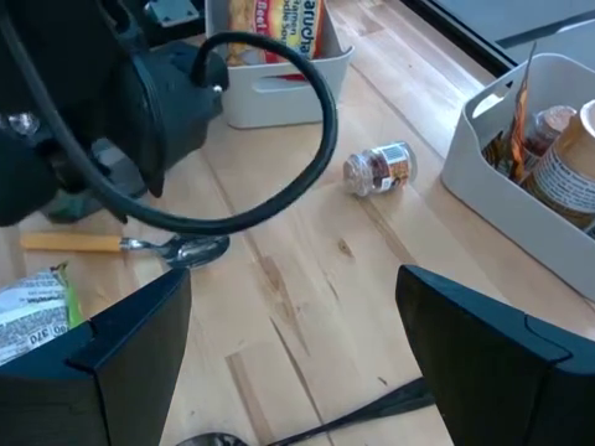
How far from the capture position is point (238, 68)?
14.18 inches

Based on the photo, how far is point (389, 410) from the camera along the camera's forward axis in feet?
0.922

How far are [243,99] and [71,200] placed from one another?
183 mm

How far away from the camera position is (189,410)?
275 millimetres

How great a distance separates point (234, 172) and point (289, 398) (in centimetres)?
21.4

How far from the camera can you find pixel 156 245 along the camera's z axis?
0.341m

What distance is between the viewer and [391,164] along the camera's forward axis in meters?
0.357

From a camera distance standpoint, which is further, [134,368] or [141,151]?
[141,151]

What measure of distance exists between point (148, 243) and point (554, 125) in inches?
13.98

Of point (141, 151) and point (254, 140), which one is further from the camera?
point (254, 140)

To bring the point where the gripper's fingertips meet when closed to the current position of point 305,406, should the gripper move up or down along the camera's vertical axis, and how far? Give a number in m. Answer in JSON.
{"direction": "down", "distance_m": 0.110}

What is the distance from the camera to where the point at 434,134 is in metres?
0.433

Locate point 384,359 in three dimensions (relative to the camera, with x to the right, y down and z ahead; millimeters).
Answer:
(63, 100, 301)

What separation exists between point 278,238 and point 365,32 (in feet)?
1.098

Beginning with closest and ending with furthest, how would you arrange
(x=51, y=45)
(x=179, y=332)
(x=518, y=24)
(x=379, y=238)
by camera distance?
1. (x=179, y=332)
2. (x=51, y=45)
3. (x=379, y=238)
4. (x=518, y=24)

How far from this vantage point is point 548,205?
0.319 metres

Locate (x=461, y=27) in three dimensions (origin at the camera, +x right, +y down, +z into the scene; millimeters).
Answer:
(205, -245, 520)

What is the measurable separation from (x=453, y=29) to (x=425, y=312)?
52.4 centimetres

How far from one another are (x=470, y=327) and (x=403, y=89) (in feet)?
1.419

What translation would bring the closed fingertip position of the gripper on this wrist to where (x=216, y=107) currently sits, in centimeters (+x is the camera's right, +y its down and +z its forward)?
(-4.8, -8.4, 11.6)

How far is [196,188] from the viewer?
15.08 inches

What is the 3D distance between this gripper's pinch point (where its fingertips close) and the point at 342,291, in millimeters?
226

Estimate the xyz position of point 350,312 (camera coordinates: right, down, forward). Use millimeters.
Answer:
(40, 70, 320)

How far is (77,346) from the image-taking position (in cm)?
6.2

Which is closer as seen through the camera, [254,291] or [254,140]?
[254,291]

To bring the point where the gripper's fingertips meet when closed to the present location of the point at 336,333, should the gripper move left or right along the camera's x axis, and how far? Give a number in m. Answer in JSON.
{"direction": "right", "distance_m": 0.028}

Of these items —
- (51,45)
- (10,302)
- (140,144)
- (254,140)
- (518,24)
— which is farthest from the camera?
(518,24)
